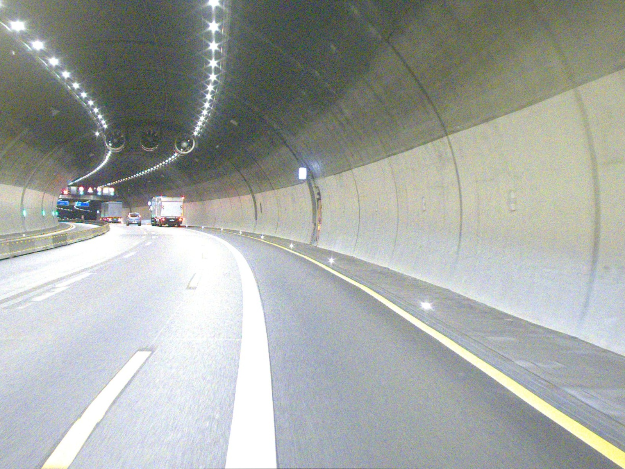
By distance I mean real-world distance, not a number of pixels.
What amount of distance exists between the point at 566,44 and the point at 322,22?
1626cm

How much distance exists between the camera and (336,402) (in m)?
10.8

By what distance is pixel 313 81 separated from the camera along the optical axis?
42223 millimetres

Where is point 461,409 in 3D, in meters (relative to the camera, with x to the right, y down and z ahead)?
(1.16, 1.35, 10.45)

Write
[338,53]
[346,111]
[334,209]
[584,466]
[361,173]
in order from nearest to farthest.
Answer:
[584,466]
[338,53]
[346,111]
[361,173]
[334,209]

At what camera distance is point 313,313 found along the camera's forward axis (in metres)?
19.9

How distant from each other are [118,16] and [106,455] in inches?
1513

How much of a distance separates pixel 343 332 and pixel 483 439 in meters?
8.15

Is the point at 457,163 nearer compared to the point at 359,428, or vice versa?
the point at 359,428

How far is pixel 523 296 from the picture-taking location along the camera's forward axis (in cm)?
2020

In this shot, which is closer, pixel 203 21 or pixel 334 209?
pixel 203 21

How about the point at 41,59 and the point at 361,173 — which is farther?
the point at 41,59

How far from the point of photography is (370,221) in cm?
4582

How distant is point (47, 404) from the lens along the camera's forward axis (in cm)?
1051

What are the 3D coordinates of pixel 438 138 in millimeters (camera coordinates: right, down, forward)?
(2682, -2036, 28483)

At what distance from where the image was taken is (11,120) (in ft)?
206

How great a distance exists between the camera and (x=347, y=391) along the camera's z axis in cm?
1146

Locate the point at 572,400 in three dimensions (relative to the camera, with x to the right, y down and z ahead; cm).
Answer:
(204, 129, 1055)

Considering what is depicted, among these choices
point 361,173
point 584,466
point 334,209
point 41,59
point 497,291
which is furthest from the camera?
point 334,209

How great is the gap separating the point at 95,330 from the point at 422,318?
4.83m

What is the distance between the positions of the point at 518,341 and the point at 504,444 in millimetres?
6638

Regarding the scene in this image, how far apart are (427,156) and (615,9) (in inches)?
680

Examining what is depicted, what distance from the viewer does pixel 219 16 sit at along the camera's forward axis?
4075 centimetres
